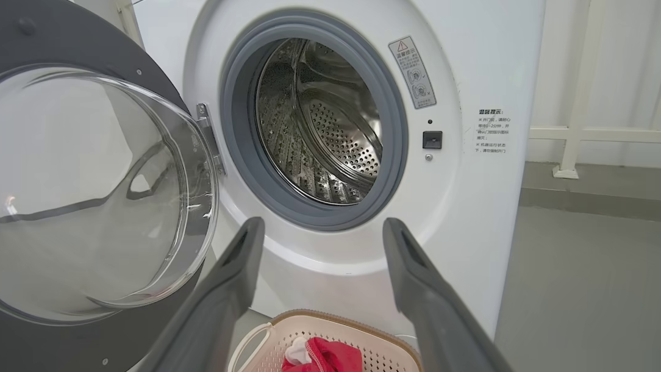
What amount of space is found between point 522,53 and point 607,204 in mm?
913

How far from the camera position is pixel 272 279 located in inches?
24.49

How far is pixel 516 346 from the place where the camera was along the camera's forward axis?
0.584 metres

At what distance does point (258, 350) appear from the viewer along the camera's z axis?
0.505 metres

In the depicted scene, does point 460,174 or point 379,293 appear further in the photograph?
point 379,293

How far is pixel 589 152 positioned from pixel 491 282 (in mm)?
960

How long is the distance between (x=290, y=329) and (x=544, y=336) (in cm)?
49.1

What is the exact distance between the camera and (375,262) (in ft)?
1.583

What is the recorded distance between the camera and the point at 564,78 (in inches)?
36.87

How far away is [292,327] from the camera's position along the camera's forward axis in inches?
21.91

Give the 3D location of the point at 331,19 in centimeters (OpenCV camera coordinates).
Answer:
(0.1, -20.4, 35.6)

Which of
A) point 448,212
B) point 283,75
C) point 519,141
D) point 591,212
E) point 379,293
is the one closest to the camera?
point 519,141

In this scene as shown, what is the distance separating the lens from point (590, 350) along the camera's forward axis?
1.834 ft

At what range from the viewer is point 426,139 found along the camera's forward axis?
0.367 m

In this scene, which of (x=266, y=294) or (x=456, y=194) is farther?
(x=266, y=294)

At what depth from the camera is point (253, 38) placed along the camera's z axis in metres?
0.412

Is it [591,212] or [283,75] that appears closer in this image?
[283,75]

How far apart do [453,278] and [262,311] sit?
1.542 ft

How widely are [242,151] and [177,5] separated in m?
0.251

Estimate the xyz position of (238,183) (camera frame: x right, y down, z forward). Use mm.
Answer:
(-182, -5, 574)

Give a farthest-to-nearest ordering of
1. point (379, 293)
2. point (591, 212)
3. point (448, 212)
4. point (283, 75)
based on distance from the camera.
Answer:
point (591, 212), point (283, 75), point (379, 293), point (448, 212)

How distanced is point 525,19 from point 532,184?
87.4 cm

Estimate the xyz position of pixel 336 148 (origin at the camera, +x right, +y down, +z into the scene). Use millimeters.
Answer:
(14, -98, 762)
